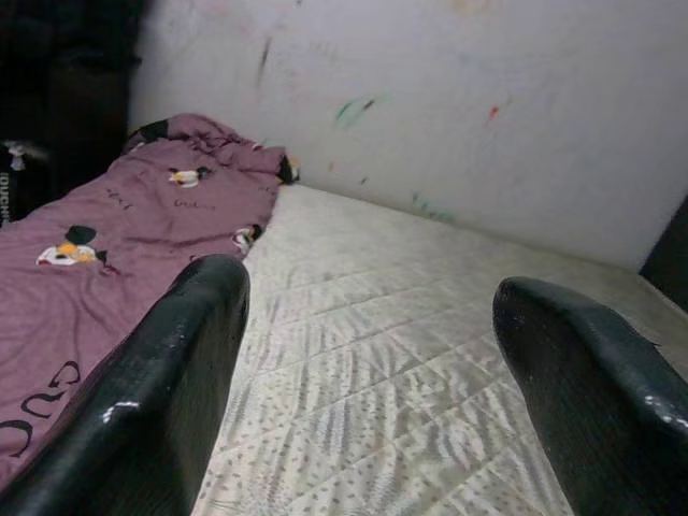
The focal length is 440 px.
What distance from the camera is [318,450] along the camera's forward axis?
553 millimetres

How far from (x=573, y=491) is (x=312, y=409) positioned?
1.883 ft

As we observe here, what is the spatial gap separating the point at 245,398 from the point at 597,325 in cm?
58.7

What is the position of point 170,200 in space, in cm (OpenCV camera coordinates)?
(-40.9, -12.9, 101.3)

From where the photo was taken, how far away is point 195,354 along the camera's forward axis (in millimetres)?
66

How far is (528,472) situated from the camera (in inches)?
23.91

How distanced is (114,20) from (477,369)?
1.114m

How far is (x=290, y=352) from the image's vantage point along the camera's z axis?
27.71 inches

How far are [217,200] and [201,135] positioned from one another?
36.7cm

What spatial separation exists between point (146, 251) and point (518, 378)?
2.667 feet

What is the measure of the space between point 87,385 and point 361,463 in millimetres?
552

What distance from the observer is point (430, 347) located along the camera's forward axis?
0.811 metres

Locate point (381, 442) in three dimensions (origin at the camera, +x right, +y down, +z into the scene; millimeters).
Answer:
(47, 252, 589)

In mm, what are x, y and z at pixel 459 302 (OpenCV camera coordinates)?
(259, 107, 1000)

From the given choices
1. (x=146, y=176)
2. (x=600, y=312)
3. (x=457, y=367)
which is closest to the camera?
(x=600, y=312)

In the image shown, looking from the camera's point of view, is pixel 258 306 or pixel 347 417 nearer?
pixel 347 417

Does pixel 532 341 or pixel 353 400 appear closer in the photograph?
pixel 532 341

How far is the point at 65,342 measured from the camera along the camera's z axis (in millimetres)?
580

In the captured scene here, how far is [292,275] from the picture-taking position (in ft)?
3.009

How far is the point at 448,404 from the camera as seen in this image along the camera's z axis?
688mm

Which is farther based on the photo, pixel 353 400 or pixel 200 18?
pixel 200 18

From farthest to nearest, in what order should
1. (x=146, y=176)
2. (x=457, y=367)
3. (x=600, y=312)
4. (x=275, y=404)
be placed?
(x=146, y=176)
(x=457, y=367)
(x=275, y=404)
(x=600, y=312)

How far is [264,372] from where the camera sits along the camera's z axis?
651mm
